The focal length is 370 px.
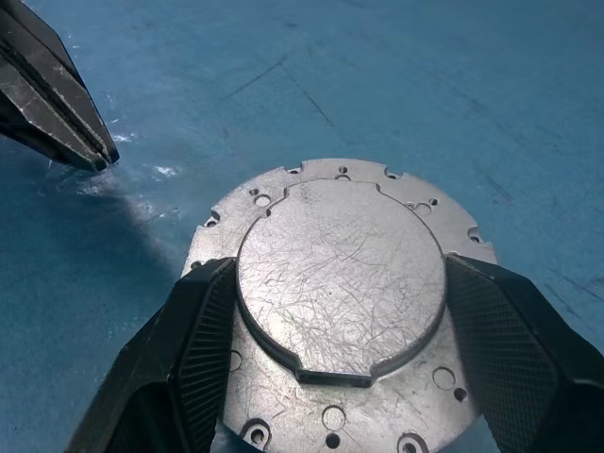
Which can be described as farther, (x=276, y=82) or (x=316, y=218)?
(x=276, y=82)

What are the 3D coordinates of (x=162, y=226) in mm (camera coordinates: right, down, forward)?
(-55, -1, 154)

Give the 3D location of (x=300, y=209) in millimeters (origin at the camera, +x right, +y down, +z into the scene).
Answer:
(1, -6, 109)

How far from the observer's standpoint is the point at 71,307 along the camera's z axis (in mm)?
132

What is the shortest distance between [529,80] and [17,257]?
0.911ft

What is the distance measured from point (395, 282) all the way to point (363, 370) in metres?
0.024

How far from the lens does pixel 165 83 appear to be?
21.5cm

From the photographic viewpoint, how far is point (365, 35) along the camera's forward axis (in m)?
0.251

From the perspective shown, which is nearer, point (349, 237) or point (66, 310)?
point (349, 237)

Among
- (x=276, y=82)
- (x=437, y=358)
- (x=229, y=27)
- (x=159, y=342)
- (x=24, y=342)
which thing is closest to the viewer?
(x=159, y=342)

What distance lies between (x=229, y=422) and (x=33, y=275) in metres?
0.106

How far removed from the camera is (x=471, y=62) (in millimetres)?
232

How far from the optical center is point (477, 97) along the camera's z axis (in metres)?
0.209

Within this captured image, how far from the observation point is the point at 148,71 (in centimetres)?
22.3

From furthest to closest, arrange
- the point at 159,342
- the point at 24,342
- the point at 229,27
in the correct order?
the point at 229,27, the point at 24,342, the point at 159,342

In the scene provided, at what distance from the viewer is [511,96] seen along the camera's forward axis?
0.692ft

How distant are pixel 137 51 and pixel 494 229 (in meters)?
0.232

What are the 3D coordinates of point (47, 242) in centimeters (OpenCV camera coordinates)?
(-10.0, 0.5, 14.8)

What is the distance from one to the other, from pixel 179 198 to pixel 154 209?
0.038 feet

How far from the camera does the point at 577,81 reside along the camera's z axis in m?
0.220

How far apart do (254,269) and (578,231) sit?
0.462 feet

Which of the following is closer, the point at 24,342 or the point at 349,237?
the point at 349,237

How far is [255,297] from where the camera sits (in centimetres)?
9.2
